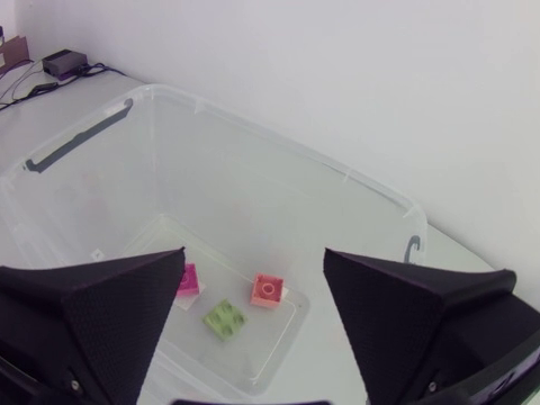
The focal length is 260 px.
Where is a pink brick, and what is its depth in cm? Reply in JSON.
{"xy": [266, 294], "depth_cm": 26.2}
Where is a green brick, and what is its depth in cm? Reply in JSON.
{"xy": [224, 320], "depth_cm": 23.9}
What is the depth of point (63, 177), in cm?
17.9
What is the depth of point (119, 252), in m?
0.286
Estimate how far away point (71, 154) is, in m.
0.179
